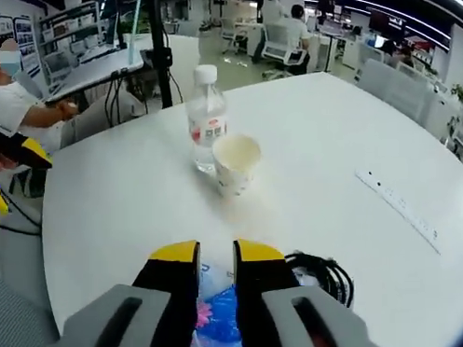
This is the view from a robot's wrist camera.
Q1. Next: overall length of the paper cup at pixel column 236, row 153.
A1. 8.7cm.

Q2. I'd like to know the width of the paper cup at pixel column 236, row 153.
A2. 5.1cm.

